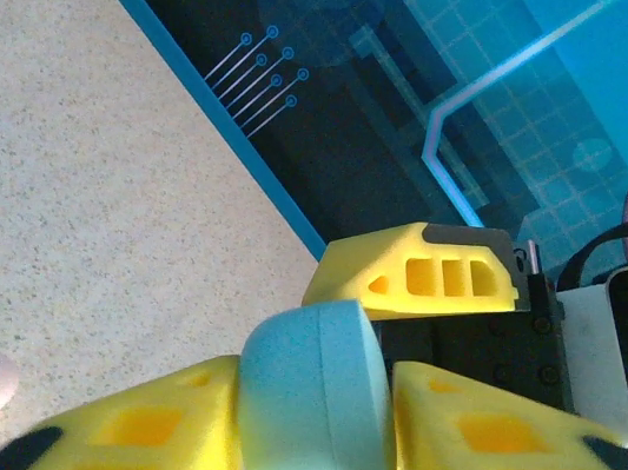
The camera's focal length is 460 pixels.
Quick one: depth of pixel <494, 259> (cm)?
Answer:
14.2 centimeters
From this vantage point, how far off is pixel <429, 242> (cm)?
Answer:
13.1 centimeters
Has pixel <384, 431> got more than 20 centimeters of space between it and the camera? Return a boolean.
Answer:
false
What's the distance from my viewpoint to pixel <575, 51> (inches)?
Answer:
20.8 inches
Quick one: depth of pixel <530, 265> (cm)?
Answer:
16.7 centimeters
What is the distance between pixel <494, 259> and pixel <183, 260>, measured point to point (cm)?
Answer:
39.4 centimeters
